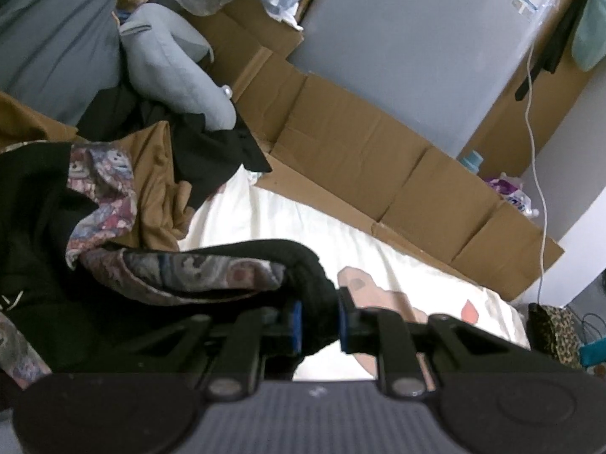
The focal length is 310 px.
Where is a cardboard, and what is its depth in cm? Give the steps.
Location: (335, 138)
Edge pixels: (291, 111), (404, 181)
Apparent size = √((404 - 291)² + (181 - 111)²) = 133 px
True size ≈ 29.5 cm
Distance from the camera = focal length × true size / apparent size = 310 × 29.5 / 133 = 68.8 cm
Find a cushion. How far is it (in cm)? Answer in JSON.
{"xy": [162, 47], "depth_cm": 36.1}
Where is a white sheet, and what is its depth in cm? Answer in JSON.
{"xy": [244, 212], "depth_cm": 48.5}
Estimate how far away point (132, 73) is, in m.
0.364
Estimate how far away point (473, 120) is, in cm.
60.3
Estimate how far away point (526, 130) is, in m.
0.770
